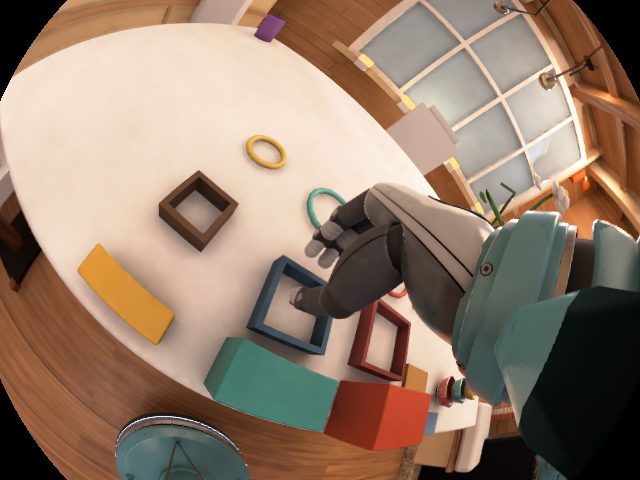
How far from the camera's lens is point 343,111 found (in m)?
0.55

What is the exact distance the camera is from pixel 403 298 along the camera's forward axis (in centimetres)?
33.9

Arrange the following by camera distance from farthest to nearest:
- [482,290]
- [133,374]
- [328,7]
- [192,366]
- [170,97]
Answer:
[328,7] > [133,374] > [170,97] > [192,366] > [482,290]

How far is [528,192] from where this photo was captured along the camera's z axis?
60.61 inches

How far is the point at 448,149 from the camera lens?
44.92 inches

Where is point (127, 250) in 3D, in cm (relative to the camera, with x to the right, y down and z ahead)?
(-15.9, 0.9, 12.2)

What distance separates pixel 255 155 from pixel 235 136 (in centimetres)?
4.7

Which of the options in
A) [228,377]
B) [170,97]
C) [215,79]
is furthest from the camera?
[215,79]

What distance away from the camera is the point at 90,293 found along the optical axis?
8.7 cm

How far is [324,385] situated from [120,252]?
0.20m

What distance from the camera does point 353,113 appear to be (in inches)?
23.77

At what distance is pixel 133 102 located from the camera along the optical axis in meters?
0.15

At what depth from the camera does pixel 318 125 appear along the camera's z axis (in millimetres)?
403

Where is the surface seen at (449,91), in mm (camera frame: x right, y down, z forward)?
(1191, -1366, 1331)

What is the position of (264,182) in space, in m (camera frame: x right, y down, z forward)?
(-0.069, -0.071, 0.247)

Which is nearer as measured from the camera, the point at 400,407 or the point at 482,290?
the point at 482,290

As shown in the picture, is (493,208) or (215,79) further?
(493,208)

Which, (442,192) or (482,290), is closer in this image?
(482,290)

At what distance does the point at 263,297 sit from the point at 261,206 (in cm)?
10.6

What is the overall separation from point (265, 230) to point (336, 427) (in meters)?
0.22

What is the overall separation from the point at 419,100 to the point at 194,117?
2.05 meters

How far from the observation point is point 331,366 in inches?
7.89

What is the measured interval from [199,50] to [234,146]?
33.1cm
